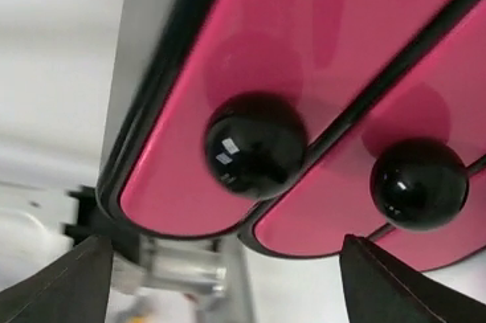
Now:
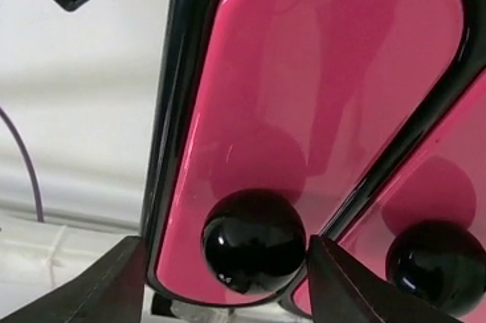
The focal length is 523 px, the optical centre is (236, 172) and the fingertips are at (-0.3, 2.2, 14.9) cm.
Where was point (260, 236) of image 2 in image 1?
[267, 139]
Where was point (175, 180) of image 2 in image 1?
[172, 87]
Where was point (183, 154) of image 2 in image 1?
[191, 54]
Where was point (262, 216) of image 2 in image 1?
[273, 117]
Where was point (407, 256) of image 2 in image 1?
[393, 171]
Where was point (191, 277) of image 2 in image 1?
[161, 201]
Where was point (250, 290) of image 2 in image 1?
[246, 192]
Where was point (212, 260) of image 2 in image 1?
[216, 161]
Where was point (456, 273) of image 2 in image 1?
[440, 185]
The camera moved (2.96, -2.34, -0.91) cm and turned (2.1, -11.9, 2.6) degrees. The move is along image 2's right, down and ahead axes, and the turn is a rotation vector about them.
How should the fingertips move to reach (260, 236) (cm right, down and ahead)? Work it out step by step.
Match in image 1: (267, 139)
Lens distortion: small
Corrected for the turn = (267, 139) rotated by (-2.1, 11.9, -2.6) degrees = (378, 154)
Parallax in x = 378 - 260 = 118 px
Pixels from centre = 378 - 236 = 142 px
Depth = (focal length × move right - pixels from centre × move ahead) / parallax = (523 × 2.96 - 142 × (-0.91)) / 118 = (1548.08 - (-129.22)) / 118 = 1677.3 / 118 = 14.2 cm
Right of the camera = (x - centre x) × depth / focal length = (260 - 236) × 14.2 / 523 = 0.7 cm
Down from the camera = (y - centre y) × depth / focal length = (236 - 172) × 14.2 / 523 = 1.7 cm
From the fingertips = (right, down, depth) - fingertips = (0.7, 1.7, 14.2) - (-0.3, 2.2, 14.9) = (1.0, -0.5, -0.7) cm
Between the fingers? yes
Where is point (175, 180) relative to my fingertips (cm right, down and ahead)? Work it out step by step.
Match in image 1: (172, 87)
Lens distortion: small
Corrected for the turn = (172, 87) rotated by (-2.1, 11.9, -2.6) degrees = (278, 107)
Parallax in x = 278 - 175 = 103 px
Pixels from centre = 278 - 236 = 42 px
Depth = (focal length × move right - pixels from centre × move ahead) / parallax = (523 × 2.96 - 42 × (-0.91)) / 103 = (1548.08 - (-38.22)) / 103 = 1586.3 / 103 = 15.4 cm
Right of the camera = (x - centre x) × depth / focal length = (175 - 236) × 15.4 / 523 = -1.8 cm
Down from the camera = (y - centre y) × depth / focal length = (180 - 172) × 15.4 / 523 = 0.2 cm
From the fingertips = (right, down, depth) - fingertips = (-1.8, 0.2, 15.4) - (-0.3, 2.2, 14.9) = (-1.5, -2.0, 0.5) cm
Between the fingers? no
